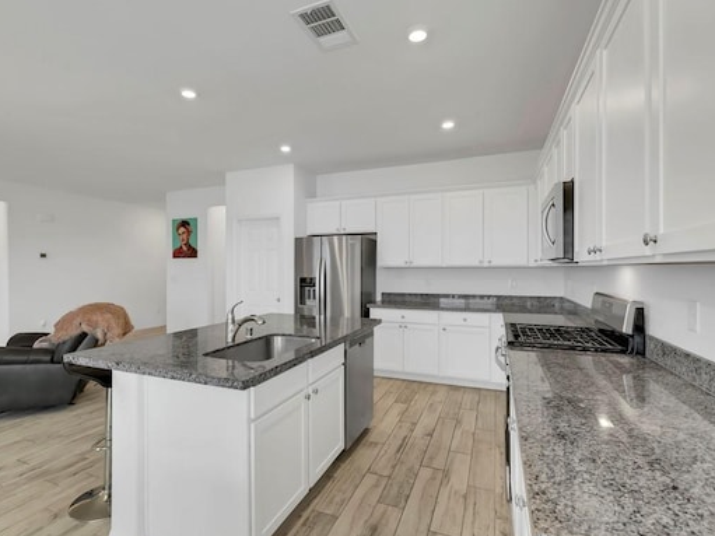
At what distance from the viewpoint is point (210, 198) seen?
6.20 metres

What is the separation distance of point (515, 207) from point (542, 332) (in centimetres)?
207

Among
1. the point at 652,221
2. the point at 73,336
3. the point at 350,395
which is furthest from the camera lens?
the point at 73,336

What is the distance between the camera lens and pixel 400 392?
13.1 feet

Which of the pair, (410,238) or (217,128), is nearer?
(217,128)

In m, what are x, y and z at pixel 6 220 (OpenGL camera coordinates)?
(-5.43, 0.74, -5.22)

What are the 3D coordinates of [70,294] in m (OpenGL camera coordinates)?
(-5.13, -0.47, -6.13)

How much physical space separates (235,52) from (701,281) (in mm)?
2620

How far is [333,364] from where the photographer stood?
2.29 m

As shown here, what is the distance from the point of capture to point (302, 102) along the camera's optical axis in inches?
119

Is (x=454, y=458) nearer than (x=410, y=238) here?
Yes

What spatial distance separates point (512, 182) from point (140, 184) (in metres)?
5.51

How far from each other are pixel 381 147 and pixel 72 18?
2982 millimetres

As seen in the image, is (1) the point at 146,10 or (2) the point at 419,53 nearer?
(1) the point at 146,10

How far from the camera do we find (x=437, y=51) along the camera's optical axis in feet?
7.76

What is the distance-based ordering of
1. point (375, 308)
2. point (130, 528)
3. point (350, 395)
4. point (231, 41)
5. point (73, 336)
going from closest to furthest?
1. point (130, 528)
2. point (231, 41)
3. point (350, 395)
4. point (73, 336)
5. point (375, 308)

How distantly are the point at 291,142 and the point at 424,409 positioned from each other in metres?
3.05

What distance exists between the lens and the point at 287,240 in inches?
188

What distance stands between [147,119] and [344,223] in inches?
98.7

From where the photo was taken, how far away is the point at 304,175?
16.5 ft

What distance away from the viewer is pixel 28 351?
3064mm

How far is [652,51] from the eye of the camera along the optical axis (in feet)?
3.62

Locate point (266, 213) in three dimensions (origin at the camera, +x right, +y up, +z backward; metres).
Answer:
(-1.26, 0.74, -4.90)
